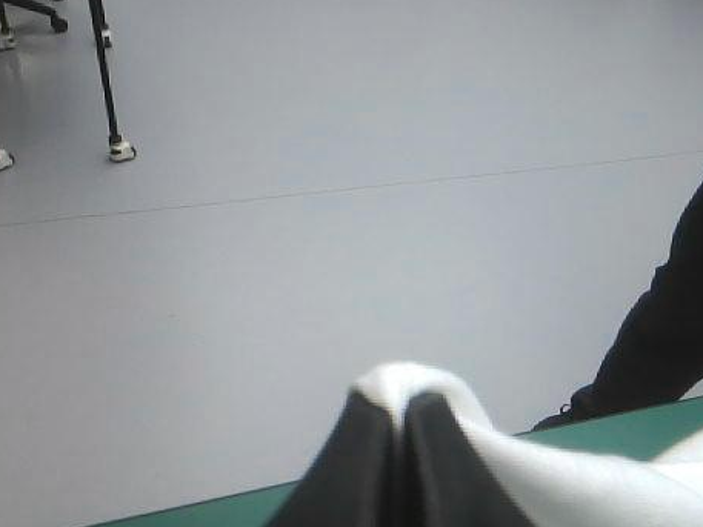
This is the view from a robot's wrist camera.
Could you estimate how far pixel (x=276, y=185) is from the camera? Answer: 2.55 m
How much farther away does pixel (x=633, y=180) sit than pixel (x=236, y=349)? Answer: 0.67 m
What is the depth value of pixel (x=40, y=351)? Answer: 1.93 m
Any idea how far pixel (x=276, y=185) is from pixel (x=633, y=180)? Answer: 1.24 m
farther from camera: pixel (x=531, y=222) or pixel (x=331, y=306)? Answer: pixel (x=531, y=222)
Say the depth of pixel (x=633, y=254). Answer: 2.28 m
